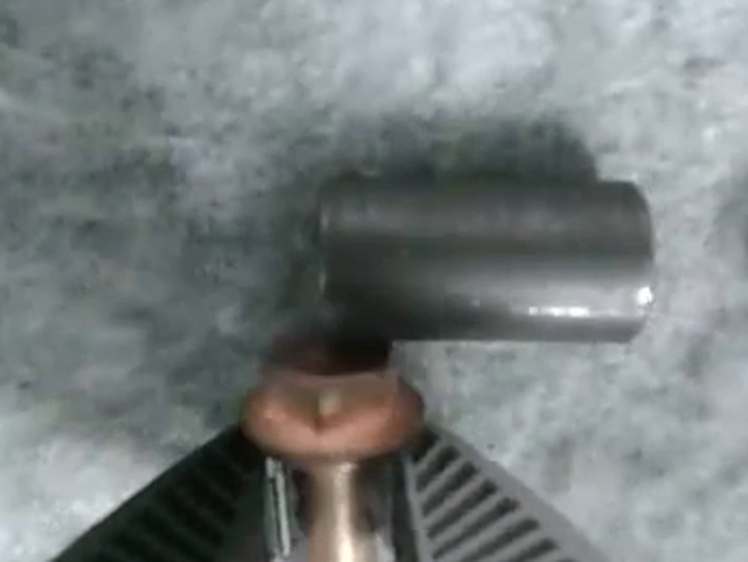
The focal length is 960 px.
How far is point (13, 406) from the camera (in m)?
0.114
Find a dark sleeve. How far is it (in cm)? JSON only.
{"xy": [489, 260], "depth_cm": 9.8}
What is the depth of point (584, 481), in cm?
11.9
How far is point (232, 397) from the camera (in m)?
0.114
